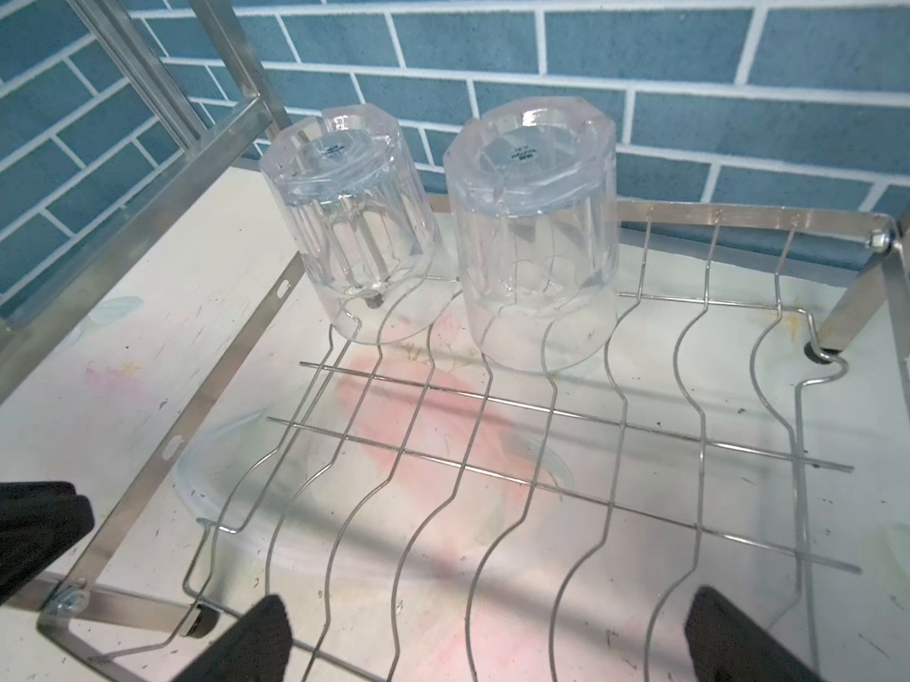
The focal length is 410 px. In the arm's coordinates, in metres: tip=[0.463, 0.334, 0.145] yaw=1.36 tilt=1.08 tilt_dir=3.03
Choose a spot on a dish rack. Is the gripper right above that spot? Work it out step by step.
Dish rack: pixel (626, 440)
Spot straight below the gripper: (527, 647)
Offset right in the picture ≈ 0.066 m
Offset up in the picture ≈ 0.095 m
Picture right, in the arm's axes = (cos(yaw), sin(yaw)) = (cos(1.36), sin(1.36)) = (0.209, 0.978)
Picture up, in the arm's axes = (-sin(yaw), cos(yaw)) = (-0.978, 0.209)
Move = offset right * picture right + offset up * picture up = 0.066 * (0.209, 0.978) + 0.095 * (-0.978, 0.209) = (-0.079, 0.084) m
Goal = tip + move = (0.463, 0.334) + (-0.079, 0.084) = (0.384, 0.418) m
Length of the move = sqrt((-0.079)^2 + 0.084^2) = 0.115 m
Lined up (within 0.02 m)? 0.115 >= 0.02, so no
